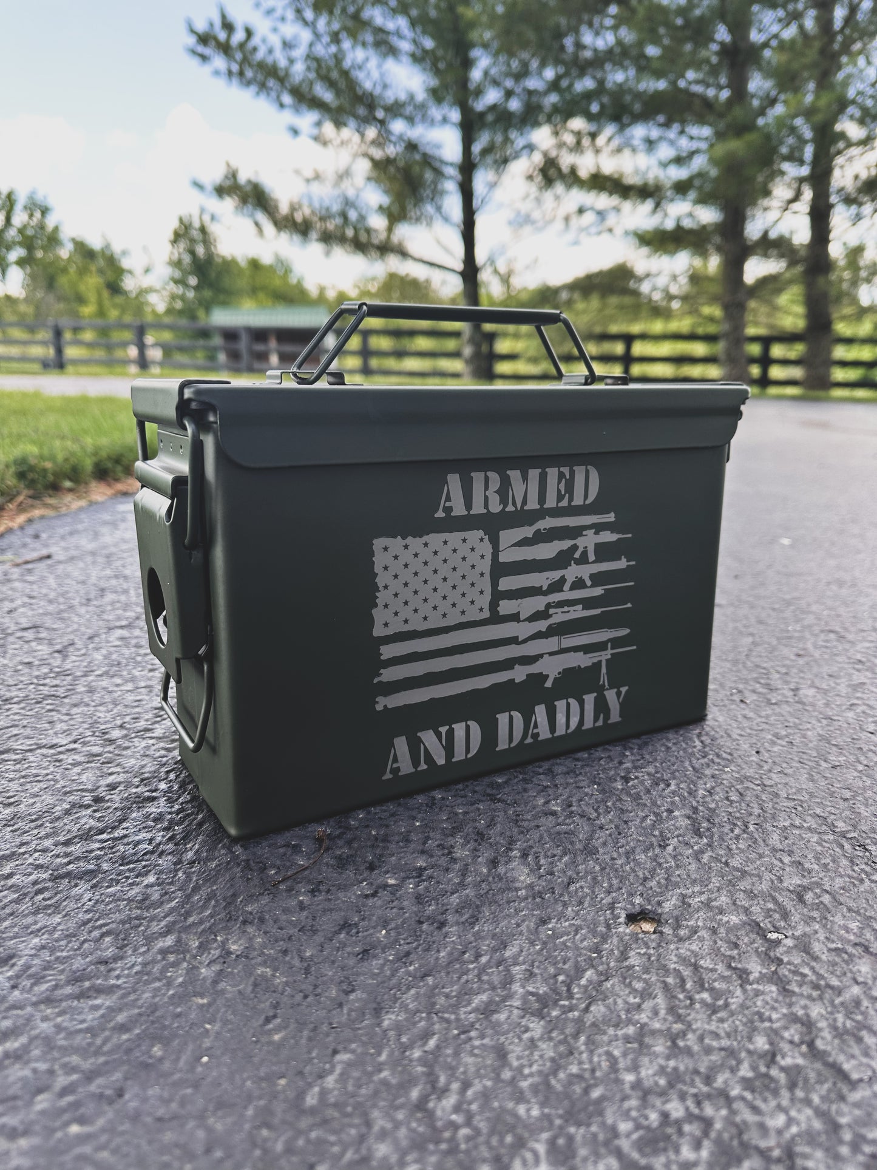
Q: Could you estimate how far the surface at [135, 837] is from the camera? Reply in plain English.
A: Depth: 48.0 centimetres.
Q: For this image, determine the depth of the olive green ammo can. Reply in plain English.
A: I'd say 48.2 centimetres.
Q: I'd like to know the distance between the wire carrying handle near [434, 315] and the olive green ammo can near [421, 570]. Reply in plain English.
A: ~12.7 centimetres
Q: How far does the wire carrying handle near [434, 315] lie from the point of view of this shot? Reply in plain English.
A: Maybe 51.6 centimetres.
Q: What is the distance between the surface at [363, 475] and the surface at [135, 837], measured point to point? Reply in plain English.
A: It's about 19.0 centimetres.
Q: Is the surface at [740, 844] out past 90 centimetres from the camera? True or false?
A: false
Q: Q: distance between the surface at [647, 807] and the surface at [740, 844]? Reply in plain English.
A: Roughly 4.7 centimetres.
